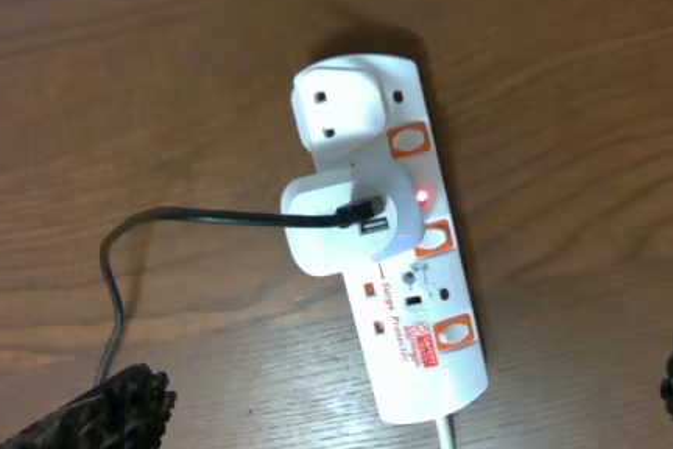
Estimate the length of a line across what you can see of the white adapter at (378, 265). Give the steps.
True size ≈ 20.5 cm
Edge pixels: (331, 60), (414, 421)
Size in pixels = √((414 − 331)² + (421 − 60)²) = 370 px
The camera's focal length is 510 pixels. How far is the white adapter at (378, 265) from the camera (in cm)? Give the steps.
Depth = focal length × true size / size in pixels = 510 × 20.5 / 370 = 28.3 cm
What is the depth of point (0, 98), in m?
0.316
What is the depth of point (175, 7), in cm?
29.7
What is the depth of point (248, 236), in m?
0.312
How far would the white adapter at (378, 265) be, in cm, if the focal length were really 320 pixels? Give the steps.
Depth = focal length × true size / size in pixels = 320 × 20.5 / 370 = 17.7 cm
